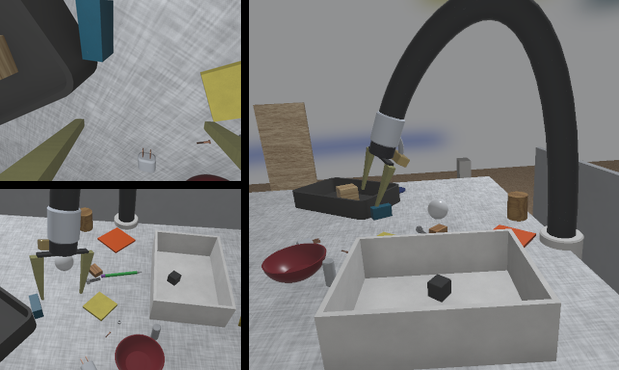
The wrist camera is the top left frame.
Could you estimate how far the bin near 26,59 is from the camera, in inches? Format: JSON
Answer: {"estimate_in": 9.0}
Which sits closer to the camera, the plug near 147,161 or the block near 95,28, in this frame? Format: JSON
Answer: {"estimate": "block"}
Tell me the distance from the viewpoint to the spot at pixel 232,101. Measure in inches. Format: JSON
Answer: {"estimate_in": 6.2}
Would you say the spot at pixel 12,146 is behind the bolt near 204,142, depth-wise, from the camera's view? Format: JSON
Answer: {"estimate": true}
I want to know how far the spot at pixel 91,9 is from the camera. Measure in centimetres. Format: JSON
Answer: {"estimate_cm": 13.1}
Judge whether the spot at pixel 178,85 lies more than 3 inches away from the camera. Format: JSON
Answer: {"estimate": true}
